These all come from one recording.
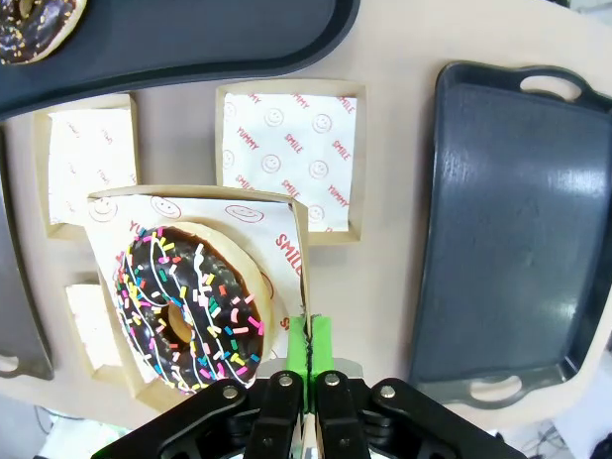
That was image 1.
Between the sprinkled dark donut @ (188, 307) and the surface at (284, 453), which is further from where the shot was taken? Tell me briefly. the sprinkled dark donut @ (188, 307)
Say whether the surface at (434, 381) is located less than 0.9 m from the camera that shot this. Yes
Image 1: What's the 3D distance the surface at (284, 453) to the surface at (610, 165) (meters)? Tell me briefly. Looks like 0.477 m.
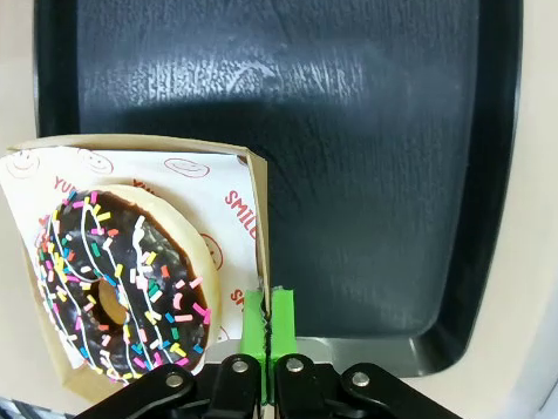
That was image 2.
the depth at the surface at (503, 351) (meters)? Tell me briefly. It's about 0.311 m away.
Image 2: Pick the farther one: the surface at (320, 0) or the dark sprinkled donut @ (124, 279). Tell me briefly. The surface at (320, 0) is deeper.
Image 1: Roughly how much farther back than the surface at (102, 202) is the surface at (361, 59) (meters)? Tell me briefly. The surface at (361, 59) sits 0.156 m further back.
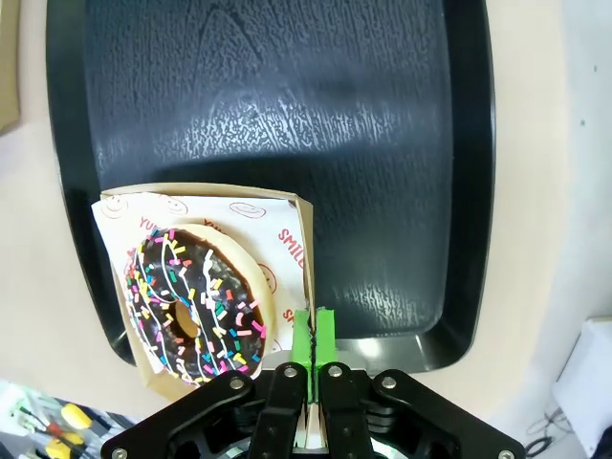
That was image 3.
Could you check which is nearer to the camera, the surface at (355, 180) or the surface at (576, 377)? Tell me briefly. That would be the surface at (355, 180).
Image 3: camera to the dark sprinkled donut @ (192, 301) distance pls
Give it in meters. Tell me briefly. Around 0.153 m.
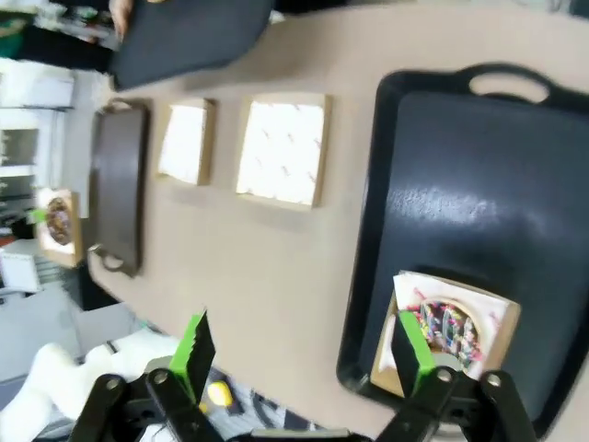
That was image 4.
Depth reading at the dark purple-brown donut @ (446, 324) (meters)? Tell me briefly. Approximately 0.304 m.
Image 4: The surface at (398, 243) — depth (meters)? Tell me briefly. 0.364 m from the camera.
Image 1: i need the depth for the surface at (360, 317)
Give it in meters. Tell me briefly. About 0.388 m.
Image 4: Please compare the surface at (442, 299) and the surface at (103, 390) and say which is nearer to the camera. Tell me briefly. The surface at (103, 390) sits closer.
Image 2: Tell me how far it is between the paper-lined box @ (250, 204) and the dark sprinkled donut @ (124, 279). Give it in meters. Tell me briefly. The distance is about 0.054 m.
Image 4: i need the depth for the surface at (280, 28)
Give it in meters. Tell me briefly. It's roughly 0.429 m from the lens.
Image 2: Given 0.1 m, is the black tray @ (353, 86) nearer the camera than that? No
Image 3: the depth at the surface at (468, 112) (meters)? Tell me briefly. The surface at (468, 112) sits about 0.185 m away.
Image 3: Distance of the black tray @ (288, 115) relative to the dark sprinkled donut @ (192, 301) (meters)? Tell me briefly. 0.123 m
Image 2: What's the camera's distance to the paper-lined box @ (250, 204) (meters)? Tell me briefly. Its depth is about 0.146 m.
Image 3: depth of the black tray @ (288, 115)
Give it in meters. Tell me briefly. Its depth is about 0.203 m.
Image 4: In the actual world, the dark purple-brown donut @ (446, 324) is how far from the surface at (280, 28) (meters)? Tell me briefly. Around 0.446 m.
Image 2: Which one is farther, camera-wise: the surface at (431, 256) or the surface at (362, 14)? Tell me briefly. It's the surface at (431, 256).
